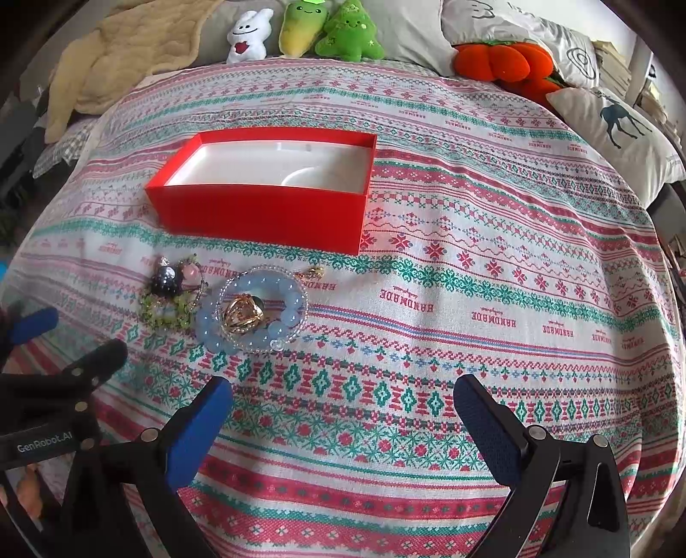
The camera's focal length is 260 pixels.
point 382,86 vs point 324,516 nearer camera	point 324,516
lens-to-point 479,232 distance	9 inches
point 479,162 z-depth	11 inches
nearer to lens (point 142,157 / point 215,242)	point 215,242
